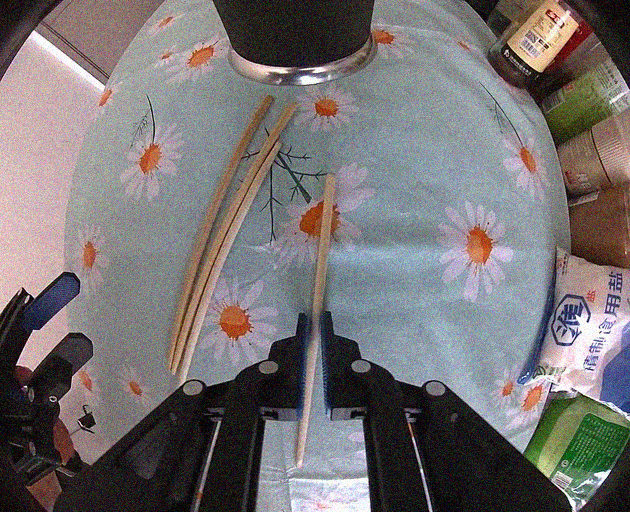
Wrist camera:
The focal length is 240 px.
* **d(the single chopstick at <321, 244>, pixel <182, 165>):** 11 centimeters.
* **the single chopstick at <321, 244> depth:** 13 centimeters.
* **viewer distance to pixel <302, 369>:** 8 centimeters.
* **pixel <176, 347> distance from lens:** 13 centimeters.
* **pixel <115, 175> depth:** 14 centimeters.
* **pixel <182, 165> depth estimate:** 14 centimeters.
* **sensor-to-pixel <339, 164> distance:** 13 centimeters.
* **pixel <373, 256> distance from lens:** 13 centimeters.
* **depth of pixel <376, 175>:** 13 centimeters.
